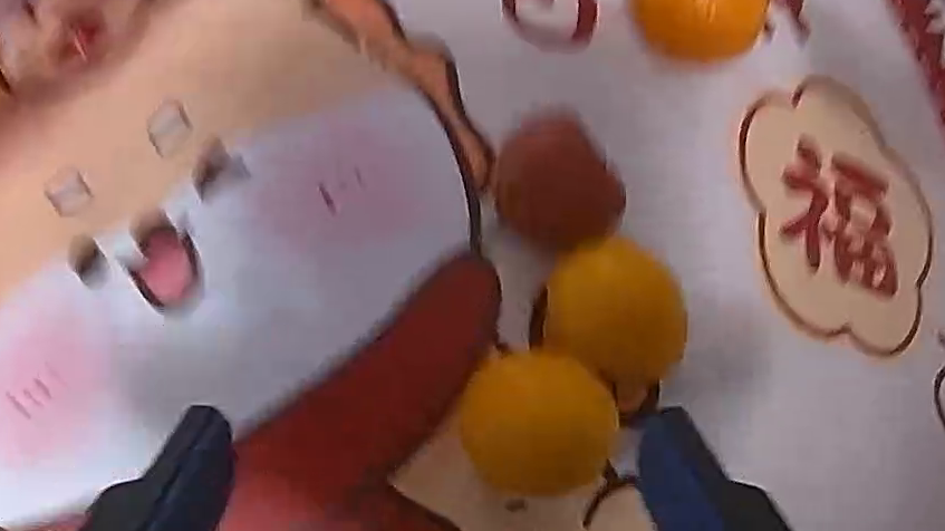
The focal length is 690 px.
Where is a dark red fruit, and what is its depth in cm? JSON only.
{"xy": [558, 180], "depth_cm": 15.3}
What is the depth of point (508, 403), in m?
0.137
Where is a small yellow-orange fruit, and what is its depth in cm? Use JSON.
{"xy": [536, 422], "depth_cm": 13.6}
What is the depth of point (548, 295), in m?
0.170
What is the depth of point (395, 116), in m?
0.177
